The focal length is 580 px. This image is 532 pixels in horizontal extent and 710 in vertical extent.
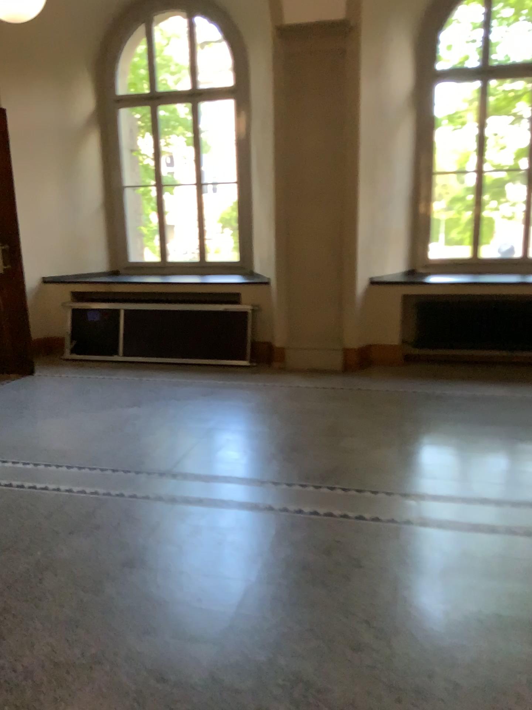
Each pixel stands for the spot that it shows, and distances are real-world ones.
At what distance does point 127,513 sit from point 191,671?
1.22 meters

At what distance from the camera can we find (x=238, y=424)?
444 centimetres

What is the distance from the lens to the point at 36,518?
305cm

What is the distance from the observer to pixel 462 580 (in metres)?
2.45

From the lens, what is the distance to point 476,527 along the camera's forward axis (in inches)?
113

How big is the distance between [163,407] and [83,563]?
229 centimetres

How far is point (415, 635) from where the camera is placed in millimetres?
2129

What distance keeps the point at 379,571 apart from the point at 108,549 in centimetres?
125

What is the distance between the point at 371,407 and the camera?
4789 mm

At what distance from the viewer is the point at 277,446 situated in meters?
3.98

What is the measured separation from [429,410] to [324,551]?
7.50 feet

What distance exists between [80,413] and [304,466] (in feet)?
6.84

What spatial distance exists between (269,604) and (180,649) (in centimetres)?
39

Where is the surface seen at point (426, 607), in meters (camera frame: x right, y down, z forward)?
(0.63, 1.01, 2.28)

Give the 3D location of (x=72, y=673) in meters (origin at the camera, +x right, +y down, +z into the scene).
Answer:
(-0.65, 1.10, 1.97)

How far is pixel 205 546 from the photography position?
2750mm

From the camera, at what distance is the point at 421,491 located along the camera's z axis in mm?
3268

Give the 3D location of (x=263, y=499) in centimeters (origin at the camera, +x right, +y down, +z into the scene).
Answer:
(-1, 83, 321)
